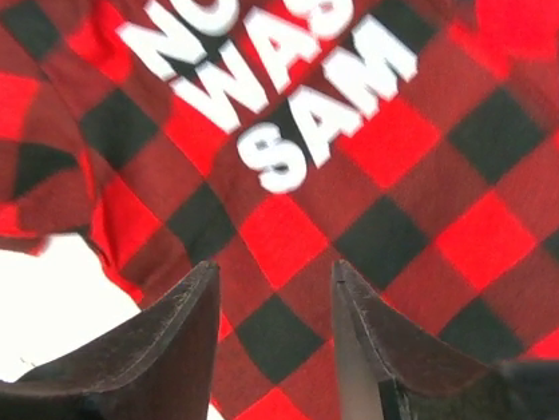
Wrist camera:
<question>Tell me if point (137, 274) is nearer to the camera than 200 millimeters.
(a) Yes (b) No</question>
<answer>(b) No</answer>
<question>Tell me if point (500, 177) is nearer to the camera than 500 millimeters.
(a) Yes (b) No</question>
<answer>(a) Yes</answer>
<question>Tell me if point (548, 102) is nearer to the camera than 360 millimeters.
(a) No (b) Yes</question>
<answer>(b) Yes</answer>
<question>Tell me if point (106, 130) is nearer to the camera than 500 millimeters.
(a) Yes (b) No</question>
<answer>(a) Yes</answer>
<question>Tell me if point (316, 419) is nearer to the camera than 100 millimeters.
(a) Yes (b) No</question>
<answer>(b) No</answer>
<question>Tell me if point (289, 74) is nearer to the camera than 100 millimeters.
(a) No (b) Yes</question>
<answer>(a) No</answer>
